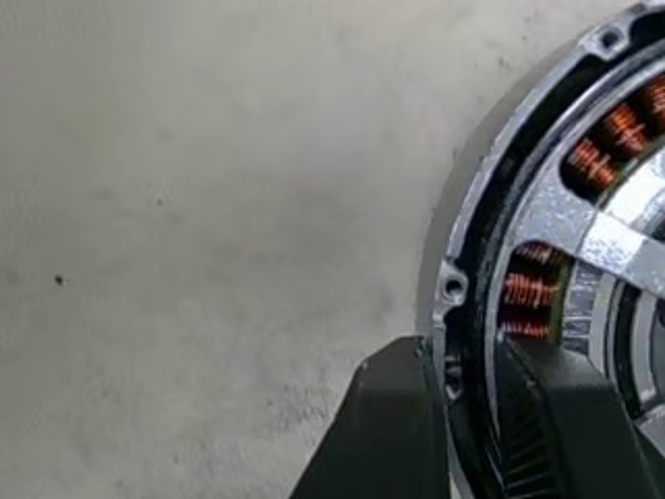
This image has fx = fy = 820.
The camera's distance to point 434,21 comes out to twelve centimetres.
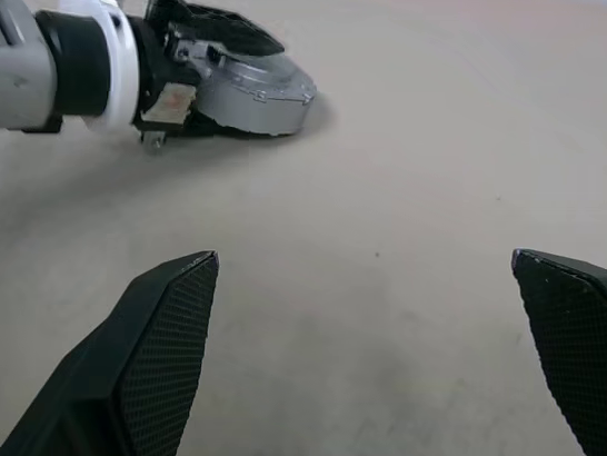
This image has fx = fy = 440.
The camera's distance to point 180,417 comes out to eight centimetres.
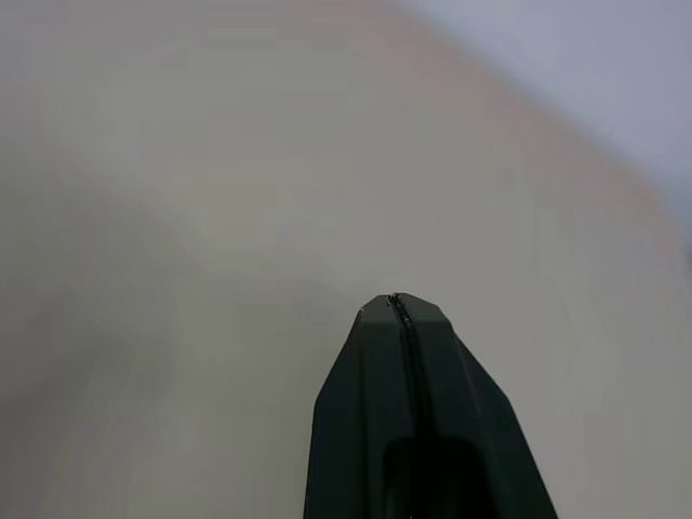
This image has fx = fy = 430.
The camera's distance to point 455,347 comes out to seven centimetres.
